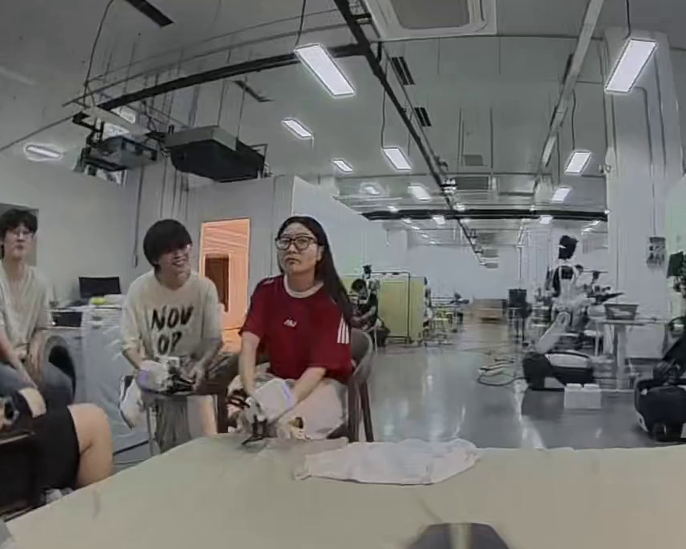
the spot at pixel (356,164) distance from lens: 8.7 m
camera-to-spot at pixel (397,49) distance: 6.8 m
range to the spot at pixel (167,495): 0.9 m
viewer distance to the spot at pixel (650,78): 5.3 m
farther object (the spot at pixel (651,352) | the spot at pixel (161,493)): the spot at pixel (651,352)
camera depth of the spot at pixel (425,395): 4.2 m
Euclidean the spot at pixel (397,49)–the spot at pixel (650,78): 3.9 m
